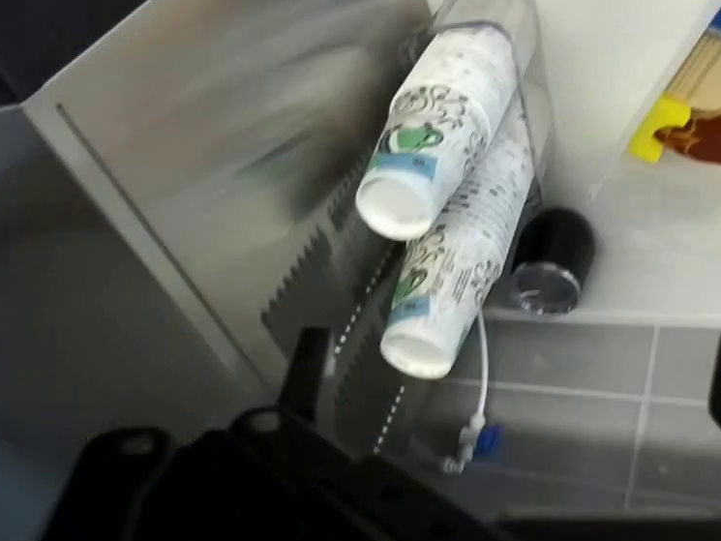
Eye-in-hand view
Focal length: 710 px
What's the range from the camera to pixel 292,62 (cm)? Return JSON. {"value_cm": 50.6}
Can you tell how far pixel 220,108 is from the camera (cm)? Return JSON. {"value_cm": 43.6}
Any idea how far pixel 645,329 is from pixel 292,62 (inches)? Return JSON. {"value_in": 19.2}
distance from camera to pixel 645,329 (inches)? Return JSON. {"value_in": 30.0}
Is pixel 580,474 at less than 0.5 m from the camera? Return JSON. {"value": false}
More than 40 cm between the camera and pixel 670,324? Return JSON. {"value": true}
